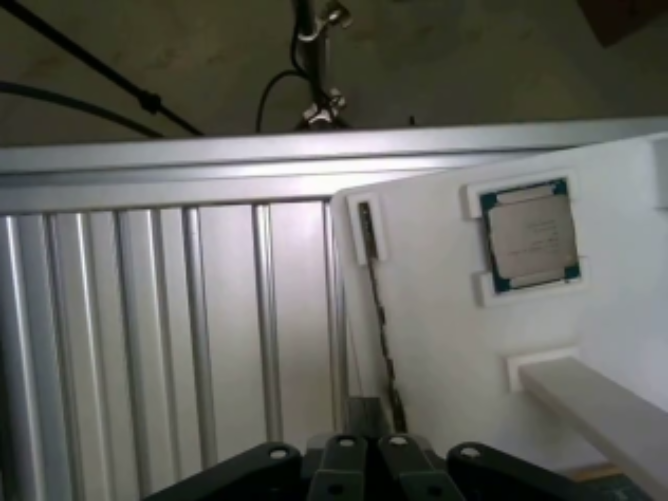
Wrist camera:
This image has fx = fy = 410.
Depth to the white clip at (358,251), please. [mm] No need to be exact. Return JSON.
{"estimate_mm": 202}
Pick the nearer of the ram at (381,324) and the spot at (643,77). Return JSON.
{"estimate": "ram at (381,324)"}
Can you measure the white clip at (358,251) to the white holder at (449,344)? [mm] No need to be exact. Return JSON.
{"estimate_mm": 76}
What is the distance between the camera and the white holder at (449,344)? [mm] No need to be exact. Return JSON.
{"estimate_mm": 225}
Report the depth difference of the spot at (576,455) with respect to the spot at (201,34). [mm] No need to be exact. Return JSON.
{"estimate_mm": -805}
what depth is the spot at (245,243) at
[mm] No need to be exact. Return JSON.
{"estimate_mm": 229}
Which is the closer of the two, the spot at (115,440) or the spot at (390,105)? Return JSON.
{"estimate": "spot at (115,440)"}
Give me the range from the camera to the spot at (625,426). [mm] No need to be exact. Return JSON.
{"estimate_mm": 149}
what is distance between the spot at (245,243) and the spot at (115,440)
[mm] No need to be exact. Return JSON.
{"estimate_mm": 139}
